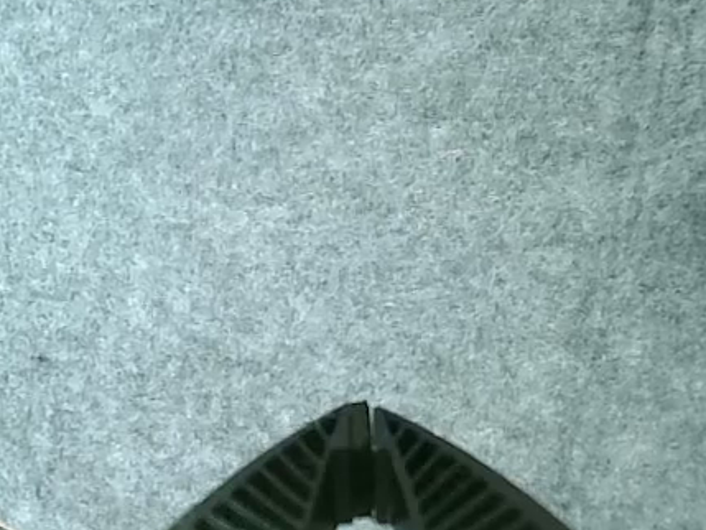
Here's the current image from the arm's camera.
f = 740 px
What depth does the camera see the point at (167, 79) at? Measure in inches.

11.7

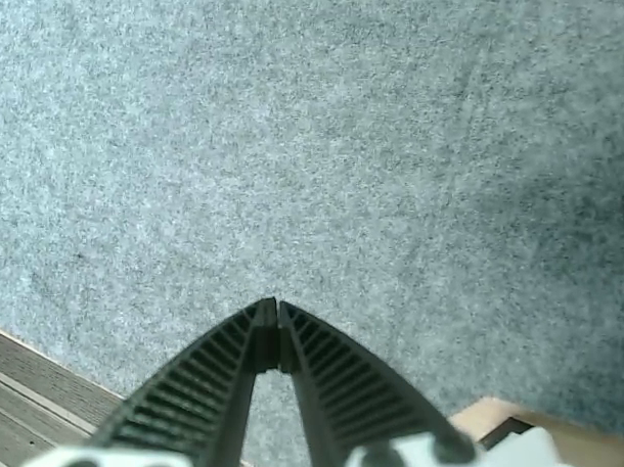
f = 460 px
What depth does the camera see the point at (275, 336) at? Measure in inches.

4.8

